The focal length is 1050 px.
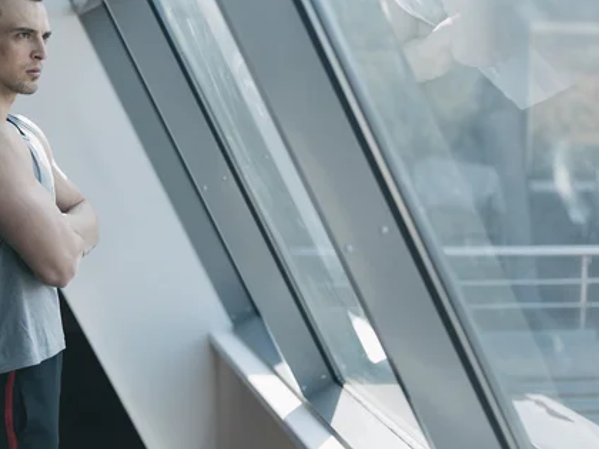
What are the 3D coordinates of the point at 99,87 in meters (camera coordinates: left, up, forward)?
(0.90, 0.62, 4.79)

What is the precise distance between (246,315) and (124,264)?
0.61 m

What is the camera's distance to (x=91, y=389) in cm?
674

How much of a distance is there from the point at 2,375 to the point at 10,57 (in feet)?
2.21

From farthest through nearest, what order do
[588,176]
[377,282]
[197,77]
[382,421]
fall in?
[197,77] > [382,421] > [377,282] > [588,176]

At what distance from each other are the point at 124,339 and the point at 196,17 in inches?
72.4

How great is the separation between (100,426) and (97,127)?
2.08 meters

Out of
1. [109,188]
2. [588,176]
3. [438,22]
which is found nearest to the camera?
[588,176]

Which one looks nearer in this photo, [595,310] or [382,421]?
[595,310]

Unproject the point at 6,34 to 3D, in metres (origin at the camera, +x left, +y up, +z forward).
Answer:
(0.63, 0.41, 2.29)

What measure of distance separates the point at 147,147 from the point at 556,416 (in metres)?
3.59

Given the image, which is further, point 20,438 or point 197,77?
point 197,77

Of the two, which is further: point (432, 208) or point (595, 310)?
point (432, 208)

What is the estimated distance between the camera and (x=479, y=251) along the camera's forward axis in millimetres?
1542

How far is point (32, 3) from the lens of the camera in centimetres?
237

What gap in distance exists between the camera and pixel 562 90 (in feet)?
3.96

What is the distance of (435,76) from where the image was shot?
1.53m

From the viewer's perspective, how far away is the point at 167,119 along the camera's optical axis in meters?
4.34

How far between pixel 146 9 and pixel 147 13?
0.7 inches

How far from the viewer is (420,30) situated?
5.13 ft

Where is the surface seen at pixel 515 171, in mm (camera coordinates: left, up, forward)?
(-279, 68, 1345)

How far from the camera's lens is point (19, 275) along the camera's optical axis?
7.32 feet

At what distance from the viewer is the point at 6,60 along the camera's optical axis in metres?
2.28
